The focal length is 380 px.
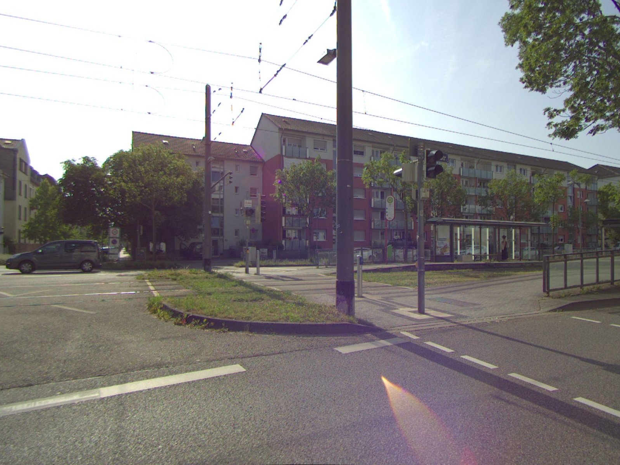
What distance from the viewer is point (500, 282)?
37.1ft

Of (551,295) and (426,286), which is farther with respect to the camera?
(426,286)

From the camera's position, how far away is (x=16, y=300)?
9.28m

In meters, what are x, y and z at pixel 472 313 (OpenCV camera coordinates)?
(3.31, 1.58, 7.73)

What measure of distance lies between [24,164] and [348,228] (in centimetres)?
7002

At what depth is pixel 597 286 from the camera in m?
10.1

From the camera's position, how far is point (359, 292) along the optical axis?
967 cm

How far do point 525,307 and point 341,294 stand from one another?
4.23 m

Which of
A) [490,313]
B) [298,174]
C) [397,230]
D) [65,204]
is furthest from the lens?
[397,230]

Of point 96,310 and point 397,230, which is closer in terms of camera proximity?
point 96,310

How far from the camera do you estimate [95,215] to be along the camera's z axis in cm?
3460

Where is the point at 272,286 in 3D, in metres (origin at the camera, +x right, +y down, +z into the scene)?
(-1.15, 1.59, 11.64)

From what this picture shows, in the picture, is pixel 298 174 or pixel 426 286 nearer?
pixel 426 286

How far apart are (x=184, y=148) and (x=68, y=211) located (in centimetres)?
1543

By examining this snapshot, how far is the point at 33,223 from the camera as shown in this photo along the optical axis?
52.8 metres

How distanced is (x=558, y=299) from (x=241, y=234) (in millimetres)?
41437

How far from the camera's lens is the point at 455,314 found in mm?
7586

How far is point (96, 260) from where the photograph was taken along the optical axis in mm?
21581

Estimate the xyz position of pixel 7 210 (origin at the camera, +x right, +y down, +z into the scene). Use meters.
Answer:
(-41.87, -2.90, 52.96)

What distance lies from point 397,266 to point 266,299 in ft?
37.5

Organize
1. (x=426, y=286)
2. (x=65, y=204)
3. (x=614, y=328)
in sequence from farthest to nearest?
(x=65, y=204) → (x=426, y=286) → (x=614, y=328)

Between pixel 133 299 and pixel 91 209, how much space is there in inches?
1116

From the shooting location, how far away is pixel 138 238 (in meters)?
34.5
